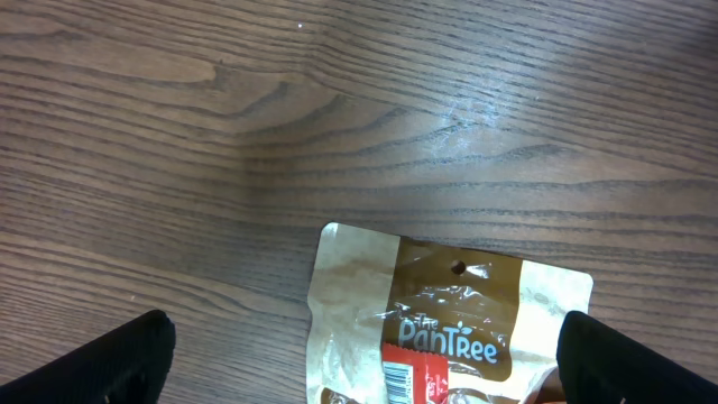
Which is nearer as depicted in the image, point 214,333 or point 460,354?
point 460,354

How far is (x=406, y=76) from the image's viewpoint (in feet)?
0.61

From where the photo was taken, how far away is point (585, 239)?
0.20 metres

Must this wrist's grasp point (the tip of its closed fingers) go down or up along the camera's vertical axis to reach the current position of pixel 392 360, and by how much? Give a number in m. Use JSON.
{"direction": "down", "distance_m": 0.047}

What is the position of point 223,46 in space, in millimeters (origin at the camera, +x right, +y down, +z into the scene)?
(-71, -81, 187)

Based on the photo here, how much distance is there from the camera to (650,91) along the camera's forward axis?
0.597 feet

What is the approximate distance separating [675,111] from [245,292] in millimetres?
252

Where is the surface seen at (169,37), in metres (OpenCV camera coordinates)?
(-0.099, -0.086, 0.188)

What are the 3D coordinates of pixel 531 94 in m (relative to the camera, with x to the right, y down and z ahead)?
(0.087, -0.055, 0.185)

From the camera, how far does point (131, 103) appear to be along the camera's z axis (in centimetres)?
19.6

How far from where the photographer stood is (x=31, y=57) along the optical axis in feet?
0.63

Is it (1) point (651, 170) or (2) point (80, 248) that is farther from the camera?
(2) point (80, 248)

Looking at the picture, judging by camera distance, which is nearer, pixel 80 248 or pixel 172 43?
pixel 172 43

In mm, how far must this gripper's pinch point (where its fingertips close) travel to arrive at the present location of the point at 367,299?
102

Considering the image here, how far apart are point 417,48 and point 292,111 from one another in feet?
0.24

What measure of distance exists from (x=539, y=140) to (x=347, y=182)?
0.10m

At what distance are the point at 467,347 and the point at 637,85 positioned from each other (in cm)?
15.9

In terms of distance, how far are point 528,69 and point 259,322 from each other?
0.675 feet

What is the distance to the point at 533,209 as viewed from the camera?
0.20m

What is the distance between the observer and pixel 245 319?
220 millimetres

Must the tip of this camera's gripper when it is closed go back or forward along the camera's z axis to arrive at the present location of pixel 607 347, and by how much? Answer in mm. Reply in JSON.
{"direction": "back", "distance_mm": 22}

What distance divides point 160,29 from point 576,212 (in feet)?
0.79

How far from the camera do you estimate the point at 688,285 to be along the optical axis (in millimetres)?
202

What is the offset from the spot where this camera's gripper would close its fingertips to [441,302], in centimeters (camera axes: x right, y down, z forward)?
(4.4, 1.9, 9.9)

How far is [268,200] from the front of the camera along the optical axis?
203 millimetres
